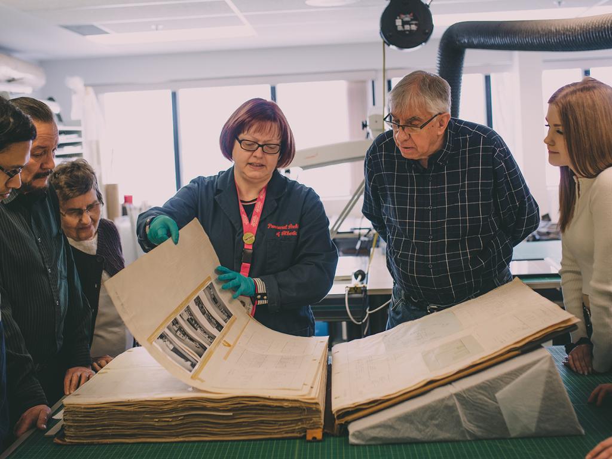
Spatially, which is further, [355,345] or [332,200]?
[332,200]

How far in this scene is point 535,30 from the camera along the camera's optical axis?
2039 mm

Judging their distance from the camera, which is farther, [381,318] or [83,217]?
[381,318]

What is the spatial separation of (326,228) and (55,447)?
0.76 m

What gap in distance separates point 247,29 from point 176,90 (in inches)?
60.5

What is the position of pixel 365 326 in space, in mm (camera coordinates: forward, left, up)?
(2449, -256, -415)

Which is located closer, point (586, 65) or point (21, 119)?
point (21, 119)

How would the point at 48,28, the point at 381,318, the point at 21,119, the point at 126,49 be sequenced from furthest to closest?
1. the point at 126,49
2. the point at 48,28
3. the point at 381,318
4. the point at 21,119

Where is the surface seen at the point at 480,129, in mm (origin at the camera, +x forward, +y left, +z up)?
(1571, -481, 275)

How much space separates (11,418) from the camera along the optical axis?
114cm

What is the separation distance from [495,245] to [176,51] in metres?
4.98

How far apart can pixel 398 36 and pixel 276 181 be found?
109cm

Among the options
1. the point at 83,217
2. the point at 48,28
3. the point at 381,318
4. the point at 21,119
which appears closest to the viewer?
the point at 21,119

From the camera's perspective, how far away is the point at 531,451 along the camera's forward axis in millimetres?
871

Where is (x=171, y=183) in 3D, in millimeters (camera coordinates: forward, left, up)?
(6332, 1492, 515)

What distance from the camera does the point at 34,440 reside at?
998mm

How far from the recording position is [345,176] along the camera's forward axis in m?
6.27

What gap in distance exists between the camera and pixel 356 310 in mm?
2352

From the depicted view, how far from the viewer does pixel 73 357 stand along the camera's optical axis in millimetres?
1400

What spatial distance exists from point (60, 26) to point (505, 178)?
4052 mm

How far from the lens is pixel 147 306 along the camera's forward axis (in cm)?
96

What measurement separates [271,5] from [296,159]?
2039 millimetres

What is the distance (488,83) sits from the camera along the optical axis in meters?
6.11
